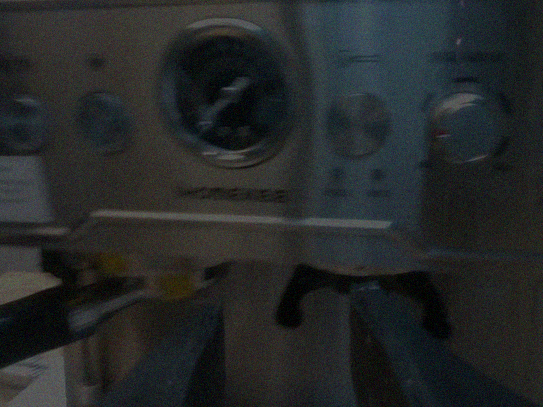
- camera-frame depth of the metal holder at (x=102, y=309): 0.218 m
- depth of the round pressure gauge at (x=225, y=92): 0.172 m
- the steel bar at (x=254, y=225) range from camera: 0.180 m
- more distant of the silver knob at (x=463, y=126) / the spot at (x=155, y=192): The spot at (x=155, y=192)
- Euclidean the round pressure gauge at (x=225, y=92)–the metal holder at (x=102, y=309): 0.109 m
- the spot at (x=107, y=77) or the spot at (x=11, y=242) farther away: The spot at (x=11, y=242)
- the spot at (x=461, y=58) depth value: 0.153 m
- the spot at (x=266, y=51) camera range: 0.163 m
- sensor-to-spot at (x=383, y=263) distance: 0.175 m
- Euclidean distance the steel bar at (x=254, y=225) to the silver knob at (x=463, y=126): 0.074 m
